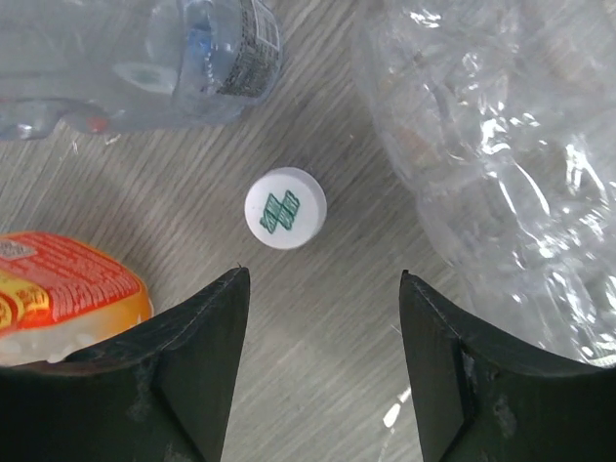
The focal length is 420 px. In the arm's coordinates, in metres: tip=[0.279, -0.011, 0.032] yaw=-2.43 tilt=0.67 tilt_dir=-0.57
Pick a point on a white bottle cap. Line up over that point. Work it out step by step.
White bottle cap: pixel (286, 204)
Spot straight below the gripper: (336, 263)
Error right in the image ≈ -0.016 m
Error up in the image ≈ 0.026 m
Image right, in the arm's axes = (cos(yaw), sin(yaw)) = (cos(-2.43), sin(-2.43)) = (-0.757, -0.653)
Image up, in the arm's axes = (-sin(yaw), cos(yaw)) = (0.653, -0.757)
Move = error right · image right + error up · image up = -0.016 · (-0.757, -0.653) + 0.026 · (0.653, -0.757) = (0.029, -0.009) m
Goal = tip + move = (0.279, -0.011) + (0.029, -0.009) = (0.308, -0.020) m
Distance to move = √(0.029² + (-0.009)²) = 0.030 m
Lined up before the move (within 0.02 m)? 0.030 ≥ 0.02, so no
